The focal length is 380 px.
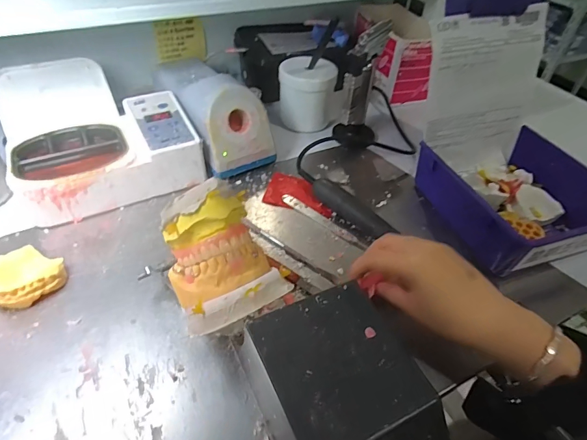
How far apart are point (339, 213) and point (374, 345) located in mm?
212

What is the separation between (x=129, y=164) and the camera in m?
0.401

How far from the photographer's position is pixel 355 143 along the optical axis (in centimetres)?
53.5

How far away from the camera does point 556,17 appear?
2041 millimetres

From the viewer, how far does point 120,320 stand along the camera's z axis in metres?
0.325

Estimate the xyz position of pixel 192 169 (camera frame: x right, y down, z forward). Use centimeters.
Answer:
(-11.6, -5.8, 43.8)

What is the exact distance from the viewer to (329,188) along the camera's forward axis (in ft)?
1.407

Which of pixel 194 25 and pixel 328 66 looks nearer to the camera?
pixel 328 66

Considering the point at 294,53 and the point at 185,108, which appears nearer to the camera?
the point at 185,108

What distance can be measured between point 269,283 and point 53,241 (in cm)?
26.0

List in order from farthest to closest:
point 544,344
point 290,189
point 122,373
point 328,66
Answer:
point 328,66 > point 290,189 > point 122,373 > point 544,344

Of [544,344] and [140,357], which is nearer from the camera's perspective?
[544,344]

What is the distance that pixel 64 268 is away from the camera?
34.9cm

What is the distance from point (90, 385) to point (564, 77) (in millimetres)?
2873

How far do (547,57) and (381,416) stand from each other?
2.602 metres

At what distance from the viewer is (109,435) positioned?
0.262 meters

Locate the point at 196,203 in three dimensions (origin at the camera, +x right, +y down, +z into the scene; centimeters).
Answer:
(-6.5, -1.1, 25.4)

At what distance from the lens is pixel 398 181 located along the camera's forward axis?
1.594 ft

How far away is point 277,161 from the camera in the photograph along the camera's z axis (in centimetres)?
50.0

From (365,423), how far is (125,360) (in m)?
0.198

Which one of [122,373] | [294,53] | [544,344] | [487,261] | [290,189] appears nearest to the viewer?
[544,344]

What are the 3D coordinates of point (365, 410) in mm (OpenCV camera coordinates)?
(39, 104, 206)

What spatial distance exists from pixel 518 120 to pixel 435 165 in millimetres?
143
